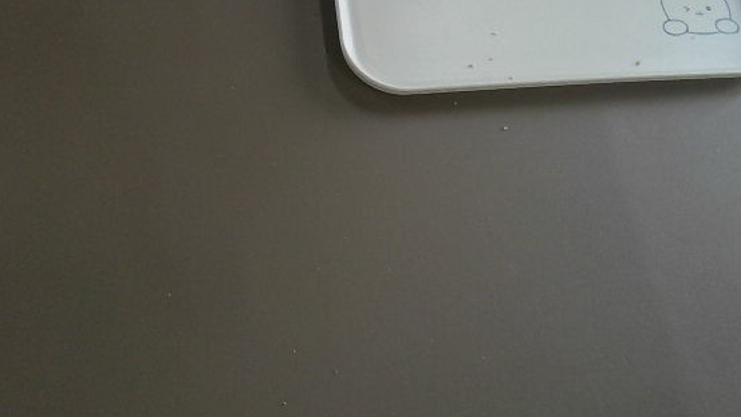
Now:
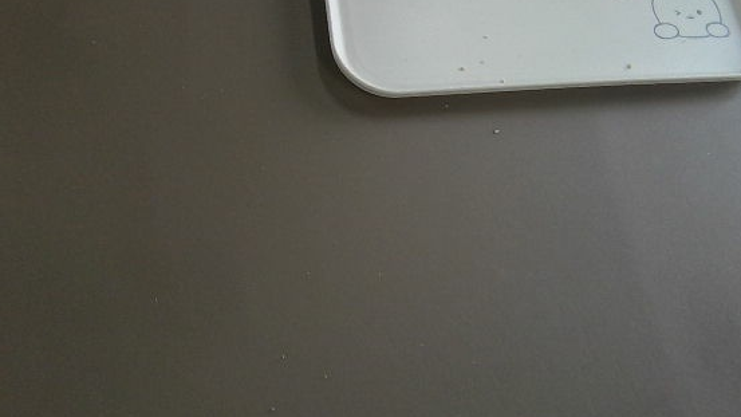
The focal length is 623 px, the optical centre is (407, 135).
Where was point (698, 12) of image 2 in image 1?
[708, 8]
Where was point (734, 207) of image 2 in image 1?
out of view
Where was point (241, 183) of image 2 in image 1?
[252, 180]
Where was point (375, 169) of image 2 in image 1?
[385, 166]
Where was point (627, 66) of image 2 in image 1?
[636, 63]
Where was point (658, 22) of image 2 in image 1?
[667, 18]
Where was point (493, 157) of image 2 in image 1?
[502, 154]
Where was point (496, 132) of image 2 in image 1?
[505, 129]
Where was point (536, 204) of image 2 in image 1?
[545, 201]
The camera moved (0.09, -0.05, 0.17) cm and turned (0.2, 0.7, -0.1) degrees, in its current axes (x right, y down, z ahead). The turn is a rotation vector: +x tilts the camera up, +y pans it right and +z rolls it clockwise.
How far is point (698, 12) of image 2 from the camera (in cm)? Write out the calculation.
In image 1: (708, 8)
Lens distortion: small
Without the rotation = (708, 8) rotated by (-0.2, -0.7, 0.1) degrees = (699, 12)
Disparity in x = 699 − 698 = 1 px, too small to triangulate
Estimated depth ≈ 42.7 cm
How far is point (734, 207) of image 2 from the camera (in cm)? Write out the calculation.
In image 1: out of view, so can't triangulate
Estimated depth ≈ 37.7 cm
